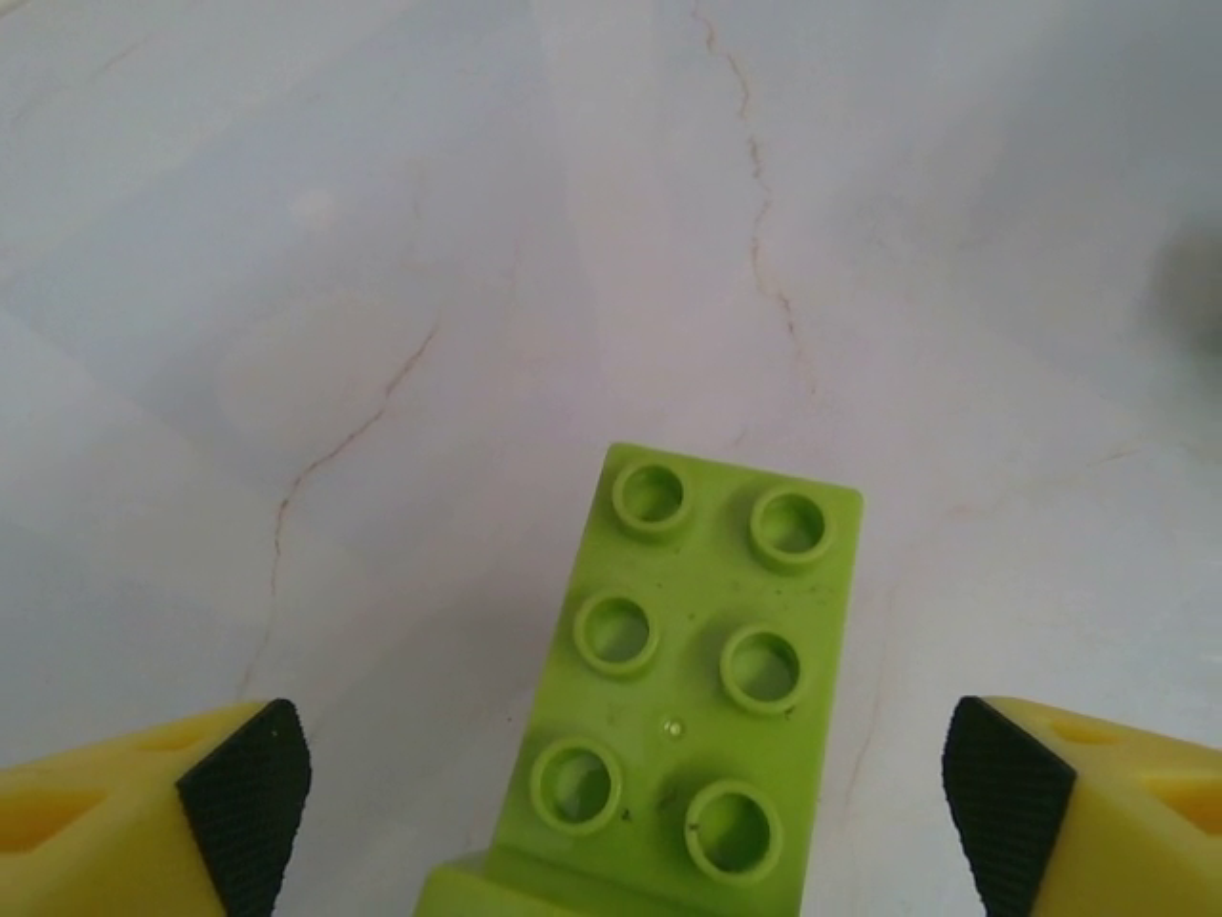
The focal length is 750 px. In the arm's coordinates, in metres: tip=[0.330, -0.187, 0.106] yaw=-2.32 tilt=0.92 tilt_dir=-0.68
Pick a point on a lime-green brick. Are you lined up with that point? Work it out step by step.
Lime-green brick: at (663, 784)
Spot straight below the gripper: (624, 737)
Offset right in the image: about 0.005 m
Offset up in the image: about -0.006 m
Image right, in the arm's axes = (cos(yaw), sin(yaw)) = (cos(-2.32), sin(-2.32)) = (-0.681, -0.732)
Image up, in the arm's axes = (-sin(yaw), cos(yaw)) = (0.732, -0.681)
Move = offset right * image right + offset up * image up = 0.005 * (-0.681, -0.732) + (-0.006) * (0.732, -0.681) = (-0.008, 0.000) m
Target = tip + move = (0.330, -0.187) + (-0.008, 0.000) = (0.322, -0.187) m
Distance to move = sqrt((-0.008)^2 + 0.000^2) = 0.008 m
Lined up (within 0.02 m)? 0.008 < 0.02, so yes
